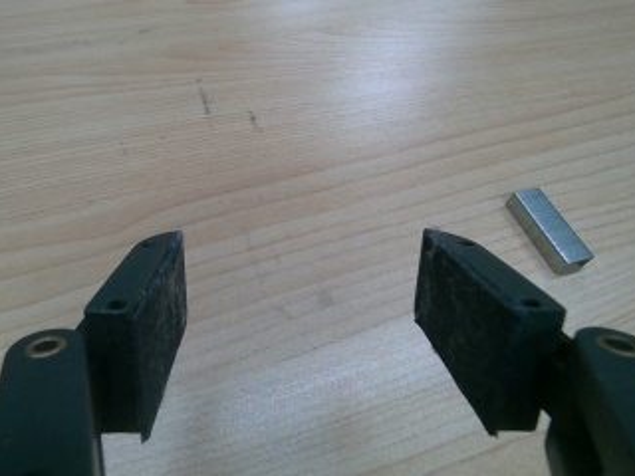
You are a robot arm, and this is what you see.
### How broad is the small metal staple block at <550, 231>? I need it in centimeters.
1.5

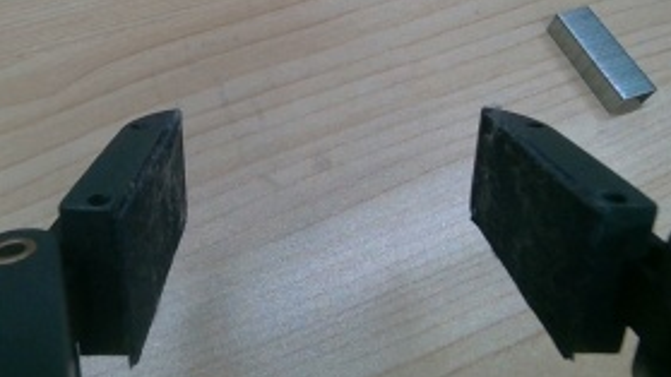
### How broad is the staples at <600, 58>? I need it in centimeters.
1.4

